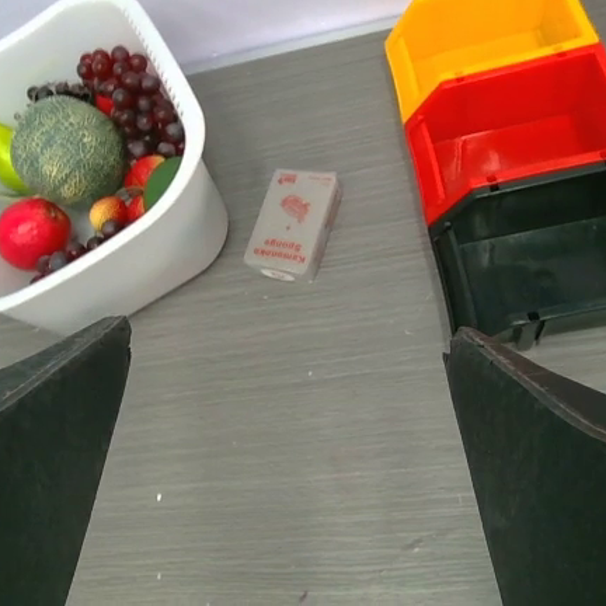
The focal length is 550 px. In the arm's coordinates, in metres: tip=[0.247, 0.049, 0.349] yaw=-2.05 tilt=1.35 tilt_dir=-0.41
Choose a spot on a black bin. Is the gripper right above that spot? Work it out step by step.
Black bin: pixel (588, 247)
Spot straight below the gripper: (406, 476)
Offset right in the picture ≈ 0.173 m
Offset up in the picture ≈ 0.185 m
Picture right, in the arm's axes = (cos(yaw), sin(yaw)) = (cos(-2.05), sin(-2.05)) = (-0.461, -0.887)
Picture up, in the arm's axes = (-sin(yaw), cos(yaw)) = (0.887, -0.461)
Move = offset right × picture right + offset up × picture up = 0.173 × (-0.461, -0.887) + 0.185 × (0.887, -0.461) = (0.084, -0.239) m
New position = tip + move = (0.247, 0.049) + (0.084, -0.239) = (0.331, -0.190) m
Distance to move = √(0.084² + (-0.239)²) = 0.253 m
Lined up (within 0.02 m)? 0.253 ≥ 0.02, so no
